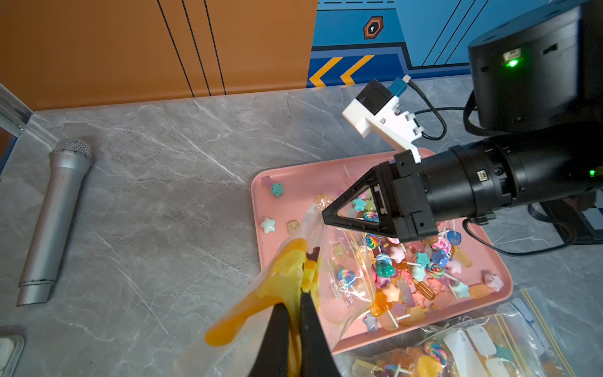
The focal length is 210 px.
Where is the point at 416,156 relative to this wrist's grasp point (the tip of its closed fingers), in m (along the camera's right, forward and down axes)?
(0.108, 0.093, -0.074)

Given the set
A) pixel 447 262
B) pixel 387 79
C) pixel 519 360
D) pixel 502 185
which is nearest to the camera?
pixel 502 185

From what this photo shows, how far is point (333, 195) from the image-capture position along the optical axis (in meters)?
0.381

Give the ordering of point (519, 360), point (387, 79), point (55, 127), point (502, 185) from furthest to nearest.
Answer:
point (387, 79) > point (55, 127) > point (519, 360) > point (502, 185)

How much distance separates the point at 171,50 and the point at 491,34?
0.479m

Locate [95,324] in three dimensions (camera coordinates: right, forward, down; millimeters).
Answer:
(-256, 270, 167)

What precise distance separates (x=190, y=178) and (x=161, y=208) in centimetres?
6.5

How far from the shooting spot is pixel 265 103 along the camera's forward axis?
0.479 meters

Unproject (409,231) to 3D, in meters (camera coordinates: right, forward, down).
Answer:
(0.089, 0.164, 0.033)

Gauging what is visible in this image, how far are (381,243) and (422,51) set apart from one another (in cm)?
48.5

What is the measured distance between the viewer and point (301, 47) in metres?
0.457

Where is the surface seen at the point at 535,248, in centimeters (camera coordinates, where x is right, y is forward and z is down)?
(42.1, 36.9, 10.4)

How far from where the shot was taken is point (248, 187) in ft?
1.240

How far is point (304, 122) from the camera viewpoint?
462mm

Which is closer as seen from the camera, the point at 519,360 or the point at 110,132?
the point at 519,360

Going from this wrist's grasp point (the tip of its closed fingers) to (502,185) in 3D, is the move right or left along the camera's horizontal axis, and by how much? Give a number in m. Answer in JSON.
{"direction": "right", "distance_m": 0.156}

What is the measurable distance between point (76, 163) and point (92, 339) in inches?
9.54

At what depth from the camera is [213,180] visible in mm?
378

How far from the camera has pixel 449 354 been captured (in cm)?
25.1

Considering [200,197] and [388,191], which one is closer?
[388,191]

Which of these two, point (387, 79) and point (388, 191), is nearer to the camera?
point (388, 191)

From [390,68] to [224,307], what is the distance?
2.044ft

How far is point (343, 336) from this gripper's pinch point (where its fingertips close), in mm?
246

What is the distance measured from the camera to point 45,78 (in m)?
0.397

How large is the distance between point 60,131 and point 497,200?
25.64 inches

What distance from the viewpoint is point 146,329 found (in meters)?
0.273

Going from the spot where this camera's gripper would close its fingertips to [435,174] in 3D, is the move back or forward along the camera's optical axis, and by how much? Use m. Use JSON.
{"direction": "forward", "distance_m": 0.080}
